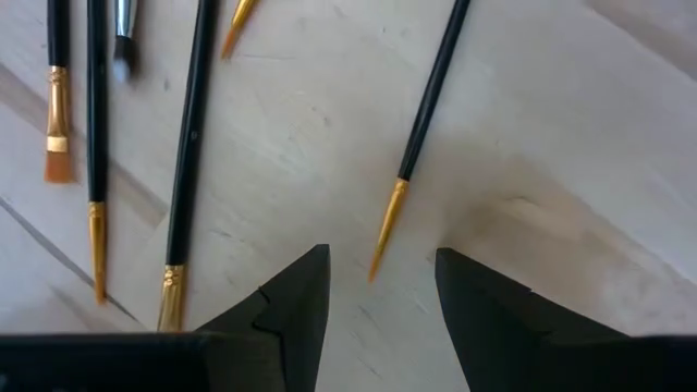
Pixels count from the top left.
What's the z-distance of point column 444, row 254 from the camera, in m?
0.101 meters.
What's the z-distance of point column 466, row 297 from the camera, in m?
0.084 meters.
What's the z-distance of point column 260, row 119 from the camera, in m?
0.118 meters.
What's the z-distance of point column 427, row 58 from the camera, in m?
0.108 meters.
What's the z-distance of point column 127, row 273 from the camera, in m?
0.131 meters.
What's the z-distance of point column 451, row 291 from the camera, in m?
0.093 meters.
